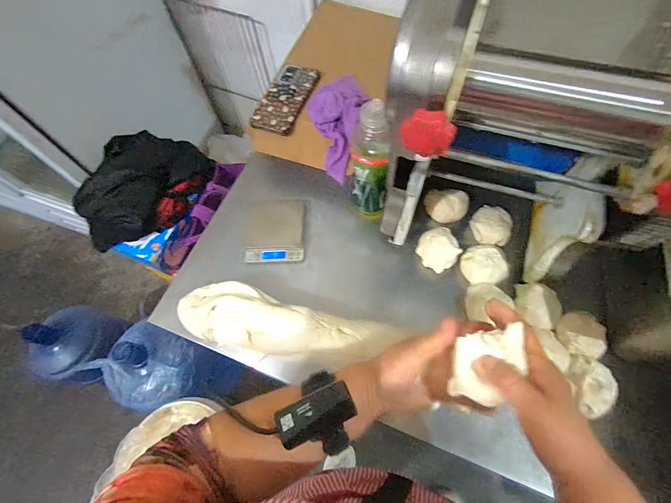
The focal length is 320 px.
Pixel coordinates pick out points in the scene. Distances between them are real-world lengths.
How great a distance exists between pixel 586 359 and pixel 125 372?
106.3 cm

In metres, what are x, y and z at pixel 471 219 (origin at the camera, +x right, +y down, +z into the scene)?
(0.245, -0.057, 0.578)

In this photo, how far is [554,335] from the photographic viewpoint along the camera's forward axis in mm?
478

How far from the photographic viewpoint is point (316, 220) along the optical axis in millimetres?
603

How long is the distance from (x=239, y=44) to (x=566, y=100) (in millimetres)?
989

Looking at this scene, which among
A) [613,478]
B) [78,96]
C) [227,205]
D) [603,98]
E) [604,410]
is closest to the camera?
[613,478]

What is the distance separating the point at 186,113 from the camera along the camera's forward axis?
1.161 meters

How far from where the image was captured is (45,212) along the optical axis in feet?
4.402

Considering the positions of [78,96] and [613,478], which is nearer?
[613,478]

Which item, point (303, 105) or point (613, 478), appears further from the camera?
point (303, 105)

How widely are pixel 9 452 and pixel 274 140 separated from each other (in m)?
1.370

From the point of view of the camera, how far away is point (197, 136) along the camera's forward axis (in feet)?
4.047

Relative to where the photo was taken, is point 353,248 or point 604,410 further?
point 353,248

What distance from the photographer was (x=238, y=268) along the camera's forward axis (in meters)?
0.574

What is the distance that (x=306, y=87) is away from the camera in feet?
2.052

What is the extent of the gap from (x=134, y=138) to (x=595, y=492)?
112.9cm

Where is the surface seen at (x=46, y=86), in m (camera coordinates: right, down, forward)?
(-0.712, -0.406, 0.793)

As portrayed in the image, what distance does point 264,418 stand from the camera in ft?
1.005

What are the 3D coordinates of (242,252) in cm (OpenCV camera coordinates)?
(-16.9, 0.1, 58.4)

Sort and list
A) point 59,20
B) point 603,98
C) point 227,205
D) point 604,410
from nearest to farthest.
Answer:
point 603,98
point 604,410
point 227,205
point 59,20

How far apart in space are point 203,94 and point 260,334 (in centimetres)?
107.0

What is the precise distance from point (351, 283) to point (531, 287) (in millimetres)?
288

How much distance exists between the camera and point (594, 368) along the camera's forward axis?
0.447 meters
